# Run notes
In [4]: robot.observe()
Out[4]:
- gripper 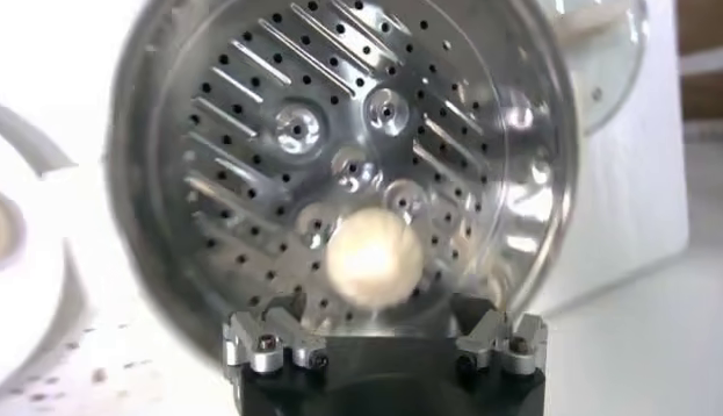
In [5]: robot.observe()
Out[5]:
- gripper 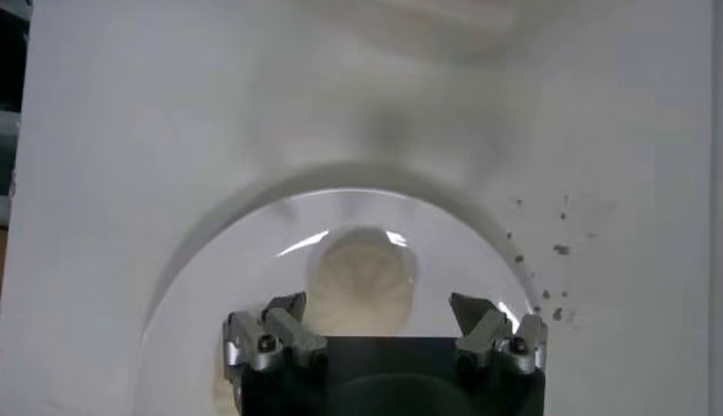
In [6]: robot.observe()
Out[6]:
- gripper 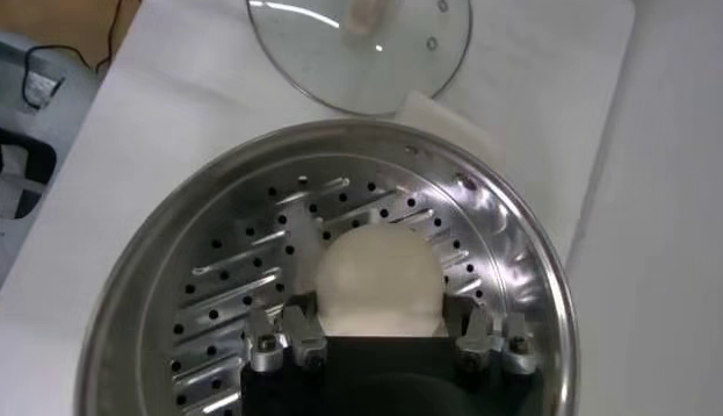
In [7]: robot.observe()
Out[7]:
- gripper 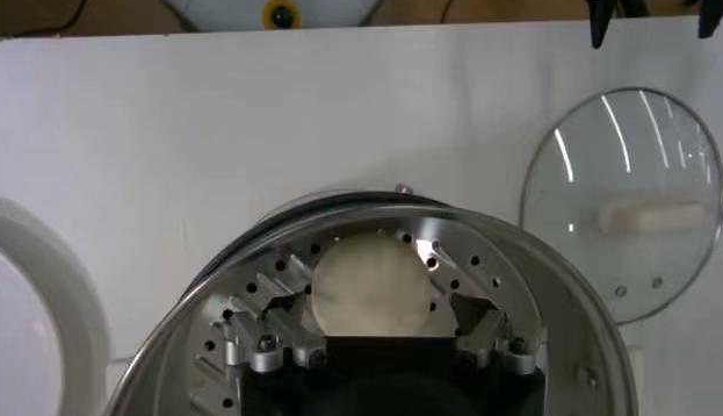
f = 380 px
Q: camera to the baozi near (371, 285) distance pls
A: About 0.244 m.
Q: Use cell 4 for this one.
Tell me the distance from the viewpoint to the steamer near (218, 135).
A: That's 0.263 m.
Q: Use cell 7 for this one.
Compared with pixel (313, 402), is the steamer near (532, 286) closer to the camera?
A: no
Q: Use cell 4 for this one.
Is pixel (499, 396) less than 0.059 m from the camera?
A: no
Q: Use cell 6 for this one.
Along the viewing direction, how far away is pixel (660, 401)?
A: 0.501 m or so.
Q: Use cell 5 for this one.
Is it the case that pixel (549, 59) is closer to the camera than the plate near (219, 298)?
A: no
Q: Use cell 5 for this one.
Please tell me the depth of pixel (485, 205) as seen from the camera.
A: 0.328 m from the camera.
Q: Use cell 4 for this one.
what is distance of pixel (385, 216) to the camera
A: It's about 0.279 m away.
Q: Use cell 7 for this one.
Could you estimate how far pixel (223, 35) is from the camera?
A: Looks like 0.358 m.
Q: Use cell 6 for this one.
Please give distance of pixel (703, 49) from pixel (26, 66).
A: ~1.208 m
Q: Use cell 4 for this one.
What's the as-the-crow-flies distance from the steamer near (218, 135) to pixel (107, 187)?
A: Straight line: 0.091 m.
